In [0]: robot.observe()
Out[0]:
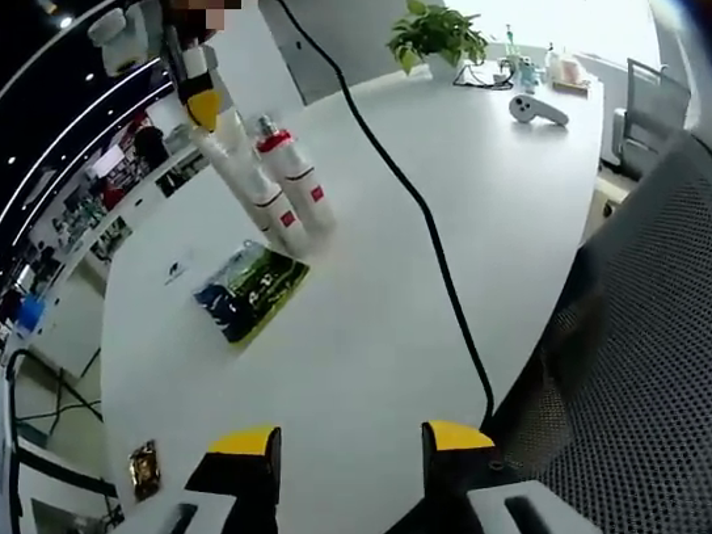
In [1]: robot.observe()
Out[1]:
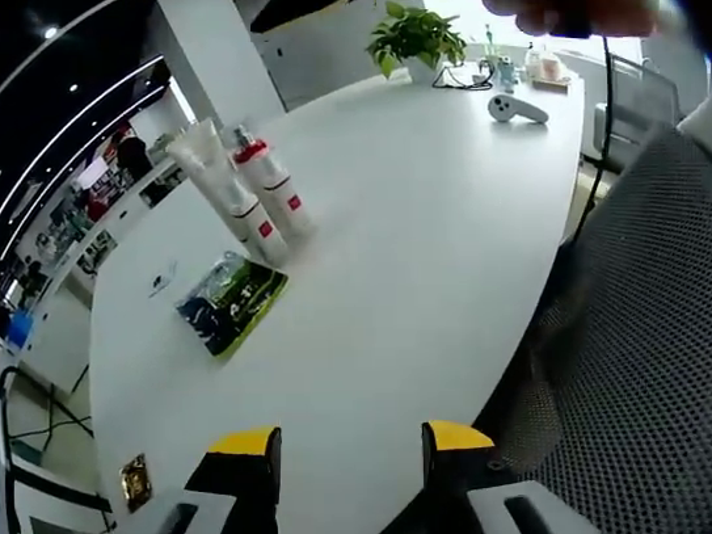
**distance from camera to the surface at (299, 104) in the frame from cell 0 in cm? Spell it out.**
Two hundred fifty-eight centimetres.

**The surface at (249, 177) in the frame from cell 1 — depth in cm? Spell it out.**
Twenty-eight centimetres.

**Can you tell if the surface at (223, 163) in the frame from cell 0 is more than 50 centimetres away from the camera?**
No.

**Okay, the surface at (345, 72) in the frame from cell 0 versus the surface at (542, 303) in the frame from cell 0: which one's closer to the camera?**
The surface at (542, 303) in the frame from cell 0.

